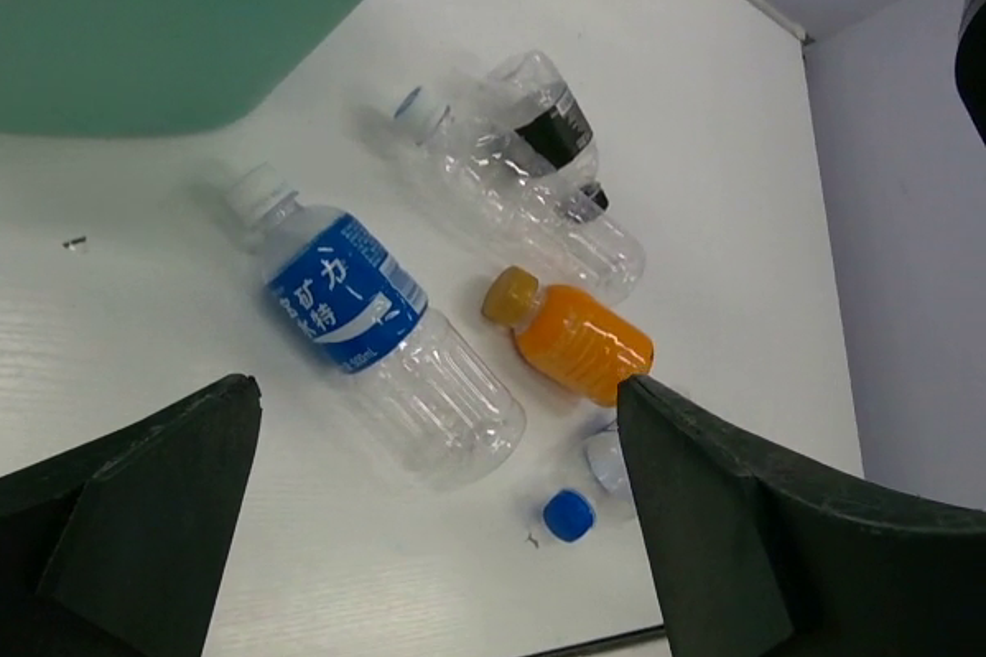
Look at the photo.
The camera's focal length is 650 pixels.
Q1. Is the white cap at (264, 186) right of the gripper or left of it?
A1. Left

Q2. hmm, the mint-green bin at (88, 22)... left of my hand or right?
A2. Left

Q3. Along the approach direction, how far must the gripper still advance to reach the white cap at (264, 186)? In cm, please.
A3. 17.5 centimeters

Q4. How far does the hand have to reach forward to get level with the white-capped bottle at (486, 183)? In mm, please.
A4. 280 millimeters

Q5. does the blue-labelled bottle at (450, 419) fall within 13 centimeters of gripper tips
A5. Nope

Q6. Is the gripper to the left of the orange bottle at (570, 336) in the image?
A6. Yep

